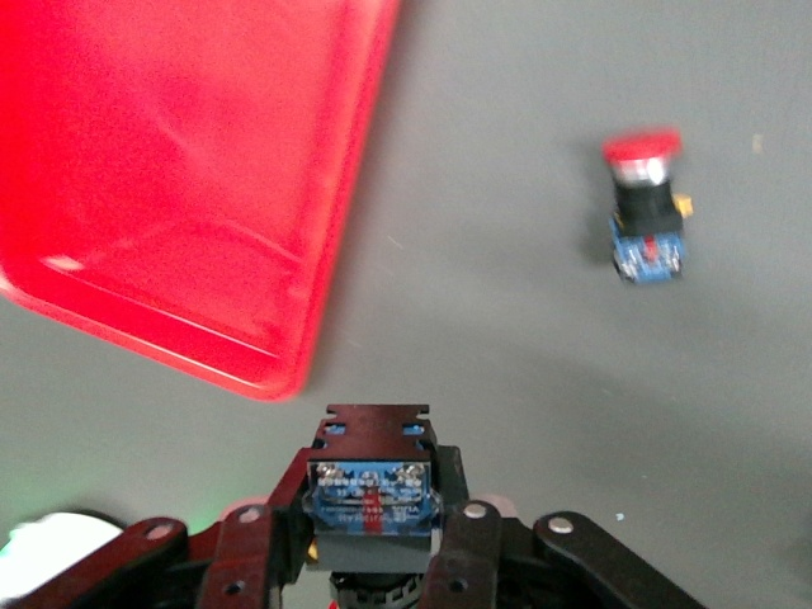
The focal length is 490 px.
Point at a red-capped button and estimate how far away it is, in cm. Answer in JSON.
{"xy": [664, 142], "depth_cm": 25.4}
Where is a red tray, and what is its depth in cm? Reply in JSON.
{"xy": [182, 136], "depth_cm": 32.1}
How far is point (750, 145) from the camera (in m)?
0.26
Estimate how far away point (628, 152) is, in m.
0.25
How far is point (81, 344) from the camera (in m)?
0.42
